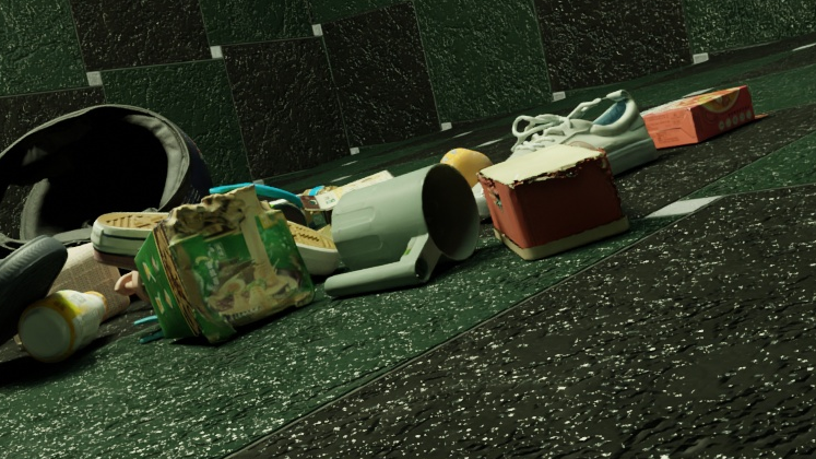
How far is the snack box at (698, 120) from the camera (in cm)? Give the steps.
Edges: (648, 133), (751, 99)
True size across the view ≈ 12.9 cm
Size in pixels = √((751 − 648)² + (133 − 99)²) = 108 px
Focal length ≈ 1000 px
Distance from the camera = focal length × true size ÷ size in pixels = 1000 × 12.9 ÷ 108 = 119.4 cm
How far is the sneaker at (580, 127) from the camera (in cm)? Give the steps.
Edges: (472, 189), (647, 130)
True size across the view ≈ 19.4 cm
Size in pixels = √((647 − 472)² + (189 − 130)²) = 185 px
Distance from the camera = focal length × true size ÷ size in pixels = 1000 × 19.4 ÷ 185 = 104.9 cm
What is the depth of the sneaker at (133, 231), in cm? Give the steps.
Edges: (90, 238), (336, 248)
True size across the view ≈ 24.1 cm
Size in pixels = √((336 − 90)² + (248 − 238)²) = 246 px
Distance from the camera = focal length × true size ÷ size in pixels = 1000 × 24.1 ÷ 246 = 98.0 cm
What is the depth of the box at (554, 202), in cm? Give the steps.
Edges: (490, 215), (613, 177)
True size across the view ≈ 10.6 cm
Size in pixels = √((613 − 490)² + (215 − 177)²) = 129 px
Distance from the camera = focal length × true size ÷ size in pixels = 1000 × 10.6 ÷ 129 = 82.2 cm
